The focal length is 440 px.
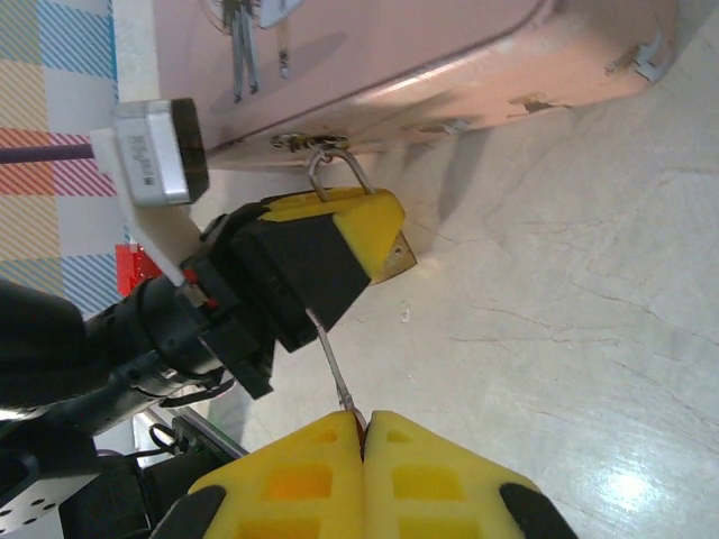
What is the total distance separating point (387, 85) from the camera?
0.132 m

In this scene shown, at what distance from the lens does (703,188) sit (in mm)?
146

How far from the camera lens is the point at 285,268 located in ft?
0.614

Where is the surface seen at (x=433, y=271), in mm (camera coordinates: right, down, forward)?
(42, 0, 234)

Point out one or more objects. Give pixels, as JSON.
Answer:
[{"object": "key", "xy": [335, 364]}]

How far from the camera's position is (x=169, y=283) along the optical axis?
0.204m

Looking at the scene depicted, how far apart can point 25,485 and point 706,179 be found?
12.01 inches

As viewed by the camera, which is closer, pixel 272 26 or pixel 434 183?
pixel 272 26

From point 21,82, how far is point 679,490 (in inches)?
30.73

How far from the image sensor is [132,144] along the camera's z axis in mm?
166

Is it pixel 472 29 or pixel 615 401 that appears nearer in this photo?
pixel 472 29

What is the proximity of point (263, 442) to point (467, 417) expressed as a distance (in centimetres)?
22.8

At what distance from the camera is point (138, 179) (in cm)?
17.1

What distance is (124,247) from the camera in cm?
54.8

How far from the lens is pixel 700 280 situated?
14.9 centimetres

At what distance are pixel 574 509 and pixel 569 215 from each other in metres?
0.127

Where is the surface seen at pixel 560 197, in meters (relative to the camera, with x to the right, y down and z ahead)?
(0.085, -0.031, 0.181)

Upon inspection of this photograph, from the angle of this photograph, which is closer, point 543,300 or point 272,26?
point 272,26
